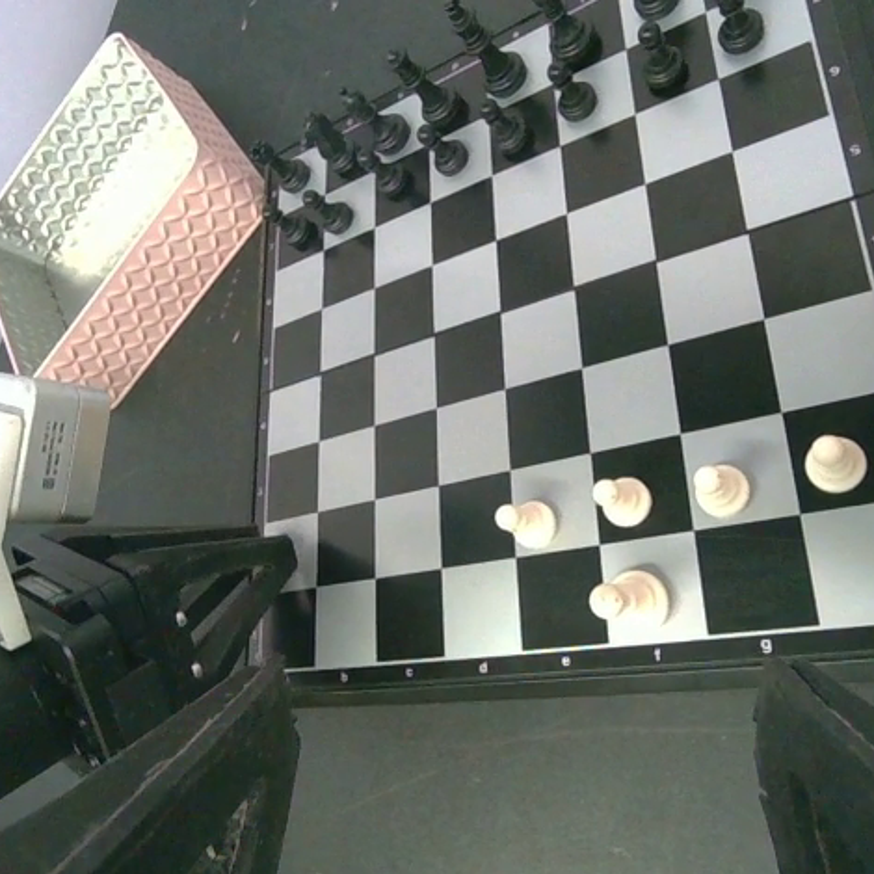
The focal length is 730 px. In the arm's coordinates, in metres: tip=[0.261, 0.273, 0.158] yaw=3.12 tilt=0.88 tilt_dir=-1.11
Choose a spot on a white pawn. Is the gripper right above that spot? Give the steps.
White pawn: at (625, 501)
Spot straight below the gripper: (749, 685)
Offset right in the picture ≈ -0.030 m
Offset up in the picture ≈ 0.055 m
Picture right, in the arm's axes = (cos(yaw), sin(yaw)) = (cos(3.12), sin(3.12)) = (-1.000, 0.022)
Picture up, in the arm's axes = (-sin(yaw), cos(yaw)) = (-0.022, -1.000)
Move = offset right · picture right + offset up · picture up = -0.030 · (-1.000, 0.022) + 0.055 · (-0.022, -1.000) = (0.029, -0.056) m
New position = tip + move = (0.261, 0.273) + (0.029, -0.056) = (0.290, 0.217) m
Distance to move = √(0.029² + (-0.056)²) = 0.063 m
Lined up (within 0.02 m)? 0.063 ≥ 0.02, so no
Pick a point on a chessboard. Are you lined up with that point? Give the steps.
Chessboard: at (670, 292)
Spot straight below the gripper: (749, 685)
Offset right in the picture ≈ -0.014 m
Offset up in the picture ≈ 0.127 m
Picture right, in the arm's axes = (cos(yaw), sin(yaw)) = (cos(3.12), sin(3.12)) = (-1.000, 0.022)
Picture up, in the arm's axes = (-sin(yaw), cos(yaw)) = (-0.022, -1.000)
Move = offset right · picture right + offset up · picture up = -0.014 · (-1.000, 0.022) + 0.127 · (-0.022, -1.000) = (0.011, -0.127) m
New position = tip + move = (0.261, 0.273) + (0.011, -0.127) = (0.272, 0.146) m
Distance to move = √(0.011² + (-0.127)²) = 0.127 m
Lined up (within 0.02 m)? 0.127 ≥ 0.02, so no
